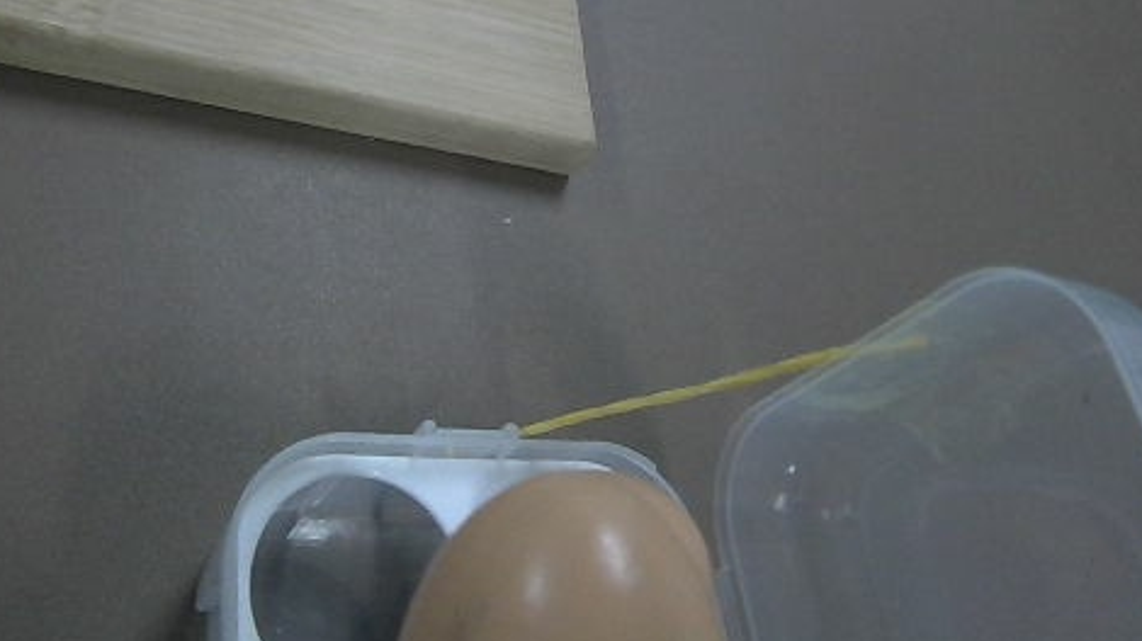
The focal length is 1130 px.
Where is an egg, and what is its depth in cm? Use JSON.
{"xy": [564, 613], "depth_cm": 14.3}
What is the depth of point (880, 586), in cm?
29.7
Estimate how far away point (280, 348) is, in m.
0.265
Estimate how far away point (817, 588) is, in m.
0.288
